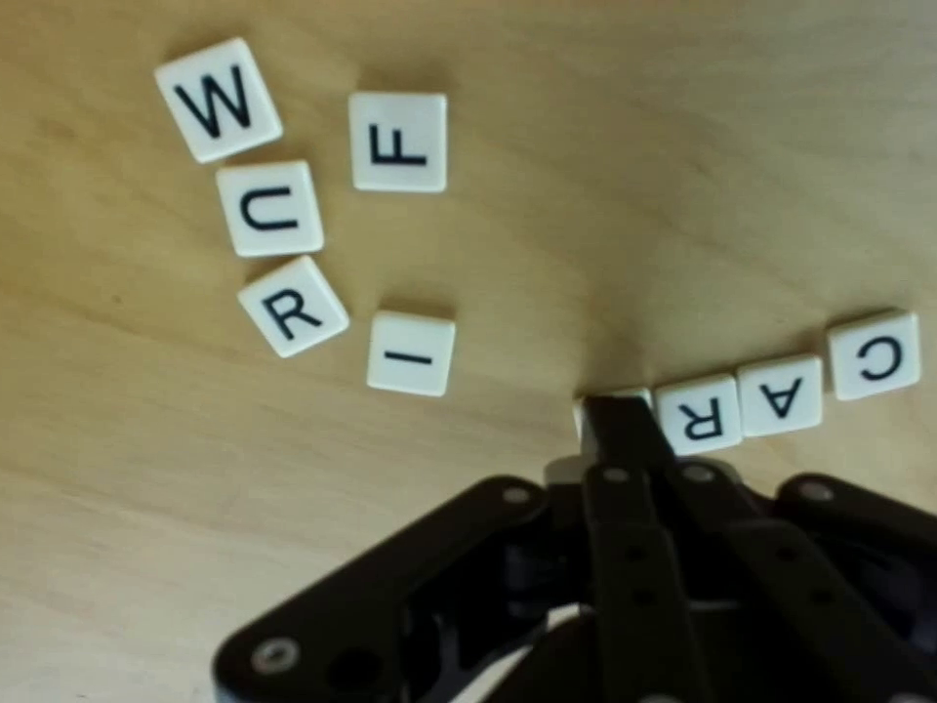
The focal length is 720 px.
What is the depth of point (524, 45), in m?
0.14
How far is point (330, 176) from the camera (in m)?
0.15
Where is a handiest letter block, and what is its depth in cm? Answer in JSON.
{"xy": [271, 211], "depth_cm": 14.8}
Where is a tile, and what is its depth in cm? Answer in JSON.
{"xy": [293, 306], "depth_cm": 15.9}
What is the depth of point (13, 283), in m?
0.16
